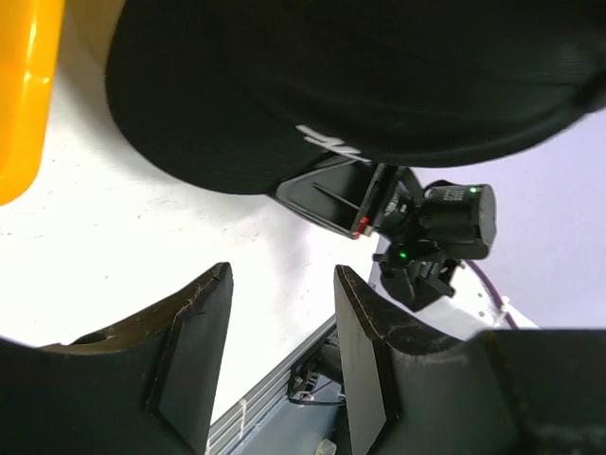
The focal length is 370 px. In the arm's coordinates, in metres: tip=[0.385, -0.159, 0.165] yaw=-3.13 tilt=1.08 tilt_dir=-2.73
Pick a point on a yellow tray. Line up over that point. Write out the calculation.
Yellow tray: at (30, 23)
Spot straight below the gripper: (67, 194)
Offset right in the image ≈ -0.023 m
Offset up in the image ≈ 0.087 m
Image right, in the arm's axes = (cos(yaw), sin(yaw)) = (cos(-3.13), sin(-3.13)) = (-1.000, -0.012)
Image up, in the arm's axes = (-sin(yaw), cos(yaw)) = (0.012, -1.000)
Move = offset right × image right + offset up × image up = -0.023 × (-1.000, -0.012) + 0.087 × (0.012, -1.000) = (0.024, -0.087) m
New position = tip + move = (0.385, -0.159) + (0.024, -0.087) = (0.409, -0.246) m
Distance to move = √(0.024² + (-0.087)²) = 0.090 m
Already lined up (within 0.02 m)? 0.090 ≥ 0.02, so no
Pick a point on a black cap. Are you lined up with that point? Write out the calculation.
Black cap: at (411, 82)
Spot straight below the gripper: (67, 194)
Offset right in the image ≈ 0.016 m
Offset up in the image ≈ 0.073 m
Image right, in the arm's axes = (cos(yaw), sin(yaw)) = (cos(-3.13), sin(-3.13)) = (-1.000, -0.012)
Image up, in the arm's axes = (-sin(yaw), cos(yaw)) = (0.012, -1.000)
Move = offset right × image right + offset up × image up = 0.016 × (-1.000, -0.012) + 0.073 × (0.012, -1.000) = (-0.015, -0.073) m
New position = tip + move = (0.385, -0.159) + (-0.015, -0.073) = (0.370, -0.232) m
Distance to move = √((-0.015)² + (-0.073)²) = 0.075 m
Lined up (within 0.02 m)? 0.075 ≥ 0.02, so no
